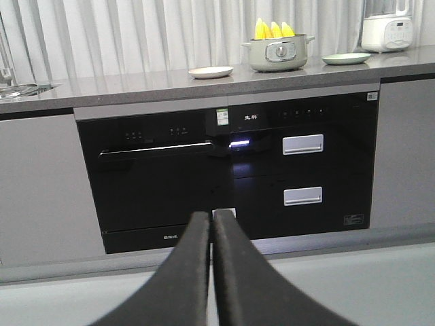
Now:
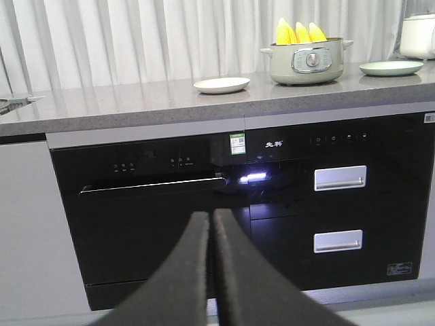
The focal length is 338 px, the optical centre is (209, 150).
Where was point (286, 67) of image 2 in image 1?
[261, 57]
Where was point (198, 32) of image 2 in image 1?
[193, 29]
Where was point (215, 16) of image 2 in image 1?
[207, 16]
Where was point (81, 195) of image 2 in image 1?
[100, 156]
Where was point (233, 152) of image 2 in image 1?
[219, 123]
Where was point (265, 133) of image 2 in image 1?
[244, 108]
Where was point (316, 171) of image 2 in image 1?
[284, 139]
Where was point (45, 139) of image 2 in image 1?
[72, 112]
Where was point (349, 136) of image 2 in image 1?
[308, 110]
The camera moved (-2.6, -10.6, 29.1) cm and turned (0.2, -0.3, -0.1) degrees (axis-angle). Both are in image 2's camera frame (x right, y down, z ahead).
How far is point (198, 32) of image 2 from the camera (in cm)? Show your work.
In image 1: (193, 29)
Lens distortion: small
Corrected for the turn = (193, 29) rotated by (-0.2, 0.3, 0.1) degrees = (195, 30)
Shift in x = 195 - 198 = -3 px, too small to triangulate
Depth ≈ 150.7 cm
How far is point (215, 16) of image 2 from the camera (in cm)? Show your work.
In image 1: (207, 16)
Lens distortion: small
Corrected for the turn = (207, 16) rotated by (-0.2, 0.3, 0.1) degrees = (209, 17)
Shift in x = 209 - 215 = -6 px, too small to triangulate
Depth ≈ 150.0 cm
